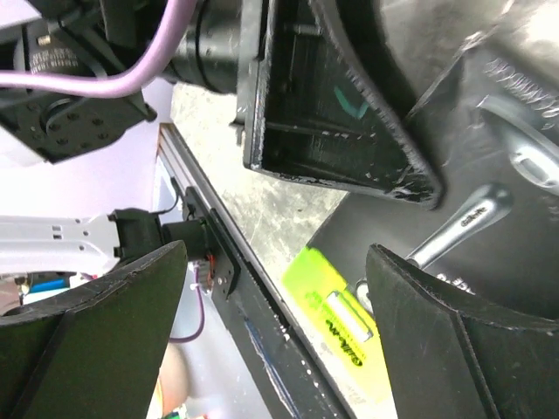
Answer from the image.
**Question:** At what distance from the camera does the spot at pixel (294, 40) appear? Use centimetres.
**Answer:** Approx. 14.2 centimetres

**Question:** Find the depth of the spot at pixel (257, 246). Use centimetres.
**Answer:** Approx. 42.0 centimetres

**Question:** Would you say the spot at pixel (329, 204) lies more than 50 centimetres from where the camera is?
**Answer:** Nope

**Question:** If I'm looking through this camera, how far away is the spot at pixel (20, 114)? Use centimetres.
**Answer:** Approx. 19.1 centimetres

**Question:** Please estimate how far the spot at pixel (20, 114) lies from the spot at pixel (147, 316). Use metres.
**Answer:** Approx. 0.160 metres

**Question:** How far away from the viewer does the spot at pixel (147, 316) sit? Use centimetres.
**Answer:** Approx. 10.8 centimetres

